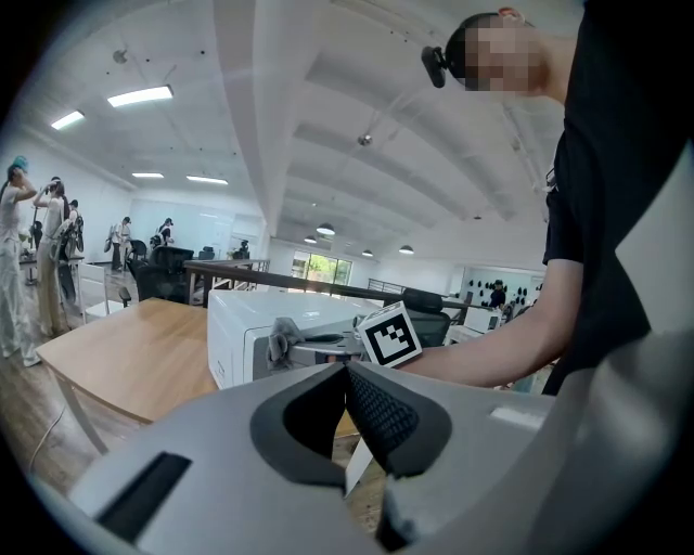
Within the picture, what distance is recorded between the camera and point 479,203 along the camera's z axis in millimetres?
3479

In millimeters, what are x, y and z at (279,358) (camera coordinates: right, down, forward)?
(-100, 121, 221)

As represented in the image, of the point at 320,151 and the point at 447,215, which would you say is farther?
the point at 447,215

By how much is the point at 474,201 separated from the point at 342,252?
15.099ft

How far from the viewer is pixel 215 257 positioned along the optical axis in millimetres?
4385

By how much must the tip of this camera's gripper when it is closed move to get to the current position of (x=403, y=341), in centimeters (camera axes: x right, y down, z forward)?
(6.3, 2.6, 7.7)

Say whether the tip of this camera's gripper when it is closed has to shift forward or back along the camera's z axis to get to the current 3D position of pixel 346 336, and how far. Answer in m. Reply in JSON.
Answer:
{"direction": "forward", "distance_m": 0.143}

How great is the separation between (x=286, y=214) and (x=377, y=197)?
11.690 feet

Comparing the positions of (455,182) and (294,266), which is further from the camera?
(294,266)

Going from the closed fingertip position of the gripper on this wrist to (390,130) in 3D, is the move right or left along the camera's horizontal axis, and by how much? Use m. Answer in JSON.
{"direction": "right", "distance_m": 0.768}

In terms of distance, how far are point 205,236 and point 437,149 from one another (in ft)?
20.874

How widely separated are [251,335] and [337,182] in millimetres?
4995

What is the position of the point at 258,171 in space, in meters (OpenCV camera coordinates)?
(-1.110, -1.345, 1.719)

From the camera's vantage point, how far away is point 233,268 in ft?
3.225

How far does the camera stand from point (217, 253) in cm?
442.0

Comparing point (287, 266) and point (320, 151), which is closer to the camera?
point (320, 151)

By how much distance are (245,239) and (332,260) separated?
3.138 m

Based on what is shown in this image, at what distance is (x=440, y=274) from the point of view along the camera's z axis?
5235mm

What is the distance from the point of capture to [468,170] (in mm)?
2486

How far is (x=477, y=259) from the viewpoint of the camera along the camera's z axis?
441.1 centimetres

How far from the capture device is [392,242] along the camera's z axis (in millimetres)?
5935

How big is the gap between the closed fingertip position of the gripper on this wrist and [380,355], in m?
0.090

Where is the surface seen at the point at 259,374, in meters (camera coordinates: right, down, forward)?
(-0.135, 0.152, 0.216)

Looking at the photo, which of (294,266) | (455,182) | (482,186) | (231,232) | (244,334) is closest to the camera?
(244,334)

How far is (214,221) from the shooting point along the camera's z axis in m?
4.226

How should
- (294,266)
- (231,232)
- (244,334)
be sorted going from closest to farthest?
(244,334)
(231,232)
(294,266)

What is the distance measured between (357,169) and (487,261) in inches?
184.04
